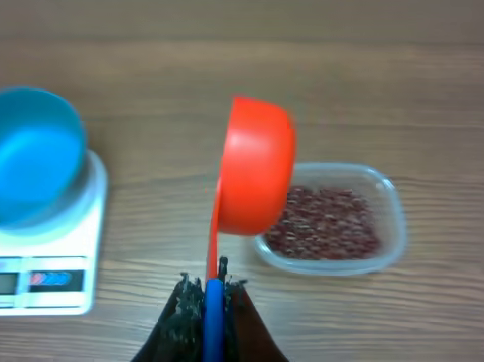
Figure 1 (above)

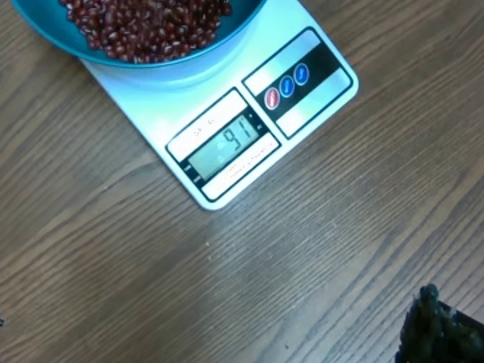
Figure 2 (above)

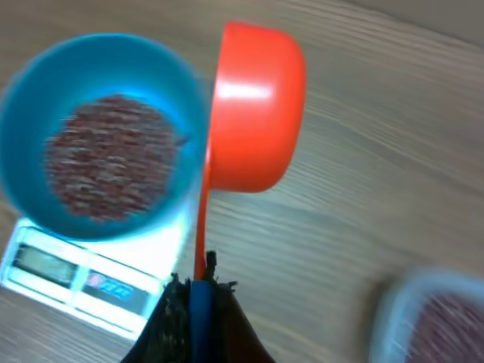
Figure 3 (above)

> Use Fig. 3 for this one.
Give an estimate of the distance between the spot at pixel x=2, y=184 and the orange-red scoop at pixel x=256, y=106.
213 mm
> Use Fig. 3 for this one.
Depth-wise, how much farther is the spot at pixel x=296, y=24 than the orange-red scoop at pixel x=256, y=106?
274 mm
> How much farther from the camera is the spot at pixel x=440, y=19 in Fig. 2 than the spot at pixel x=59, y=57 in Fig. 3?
107 mm
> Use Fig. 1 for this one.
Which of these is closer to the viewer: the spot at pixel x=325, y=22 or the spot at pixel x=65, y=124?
the spot at pixel x=65, y=124
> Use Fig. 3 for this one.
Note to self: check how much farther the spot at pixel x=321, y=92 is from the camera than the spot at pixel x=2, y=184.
151 mm
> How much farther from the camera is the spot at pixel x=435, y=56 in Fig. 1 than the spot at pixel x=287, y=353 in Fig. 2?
225 mm
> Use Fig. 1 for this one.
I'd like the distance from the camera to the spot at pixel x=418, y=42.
569 mm
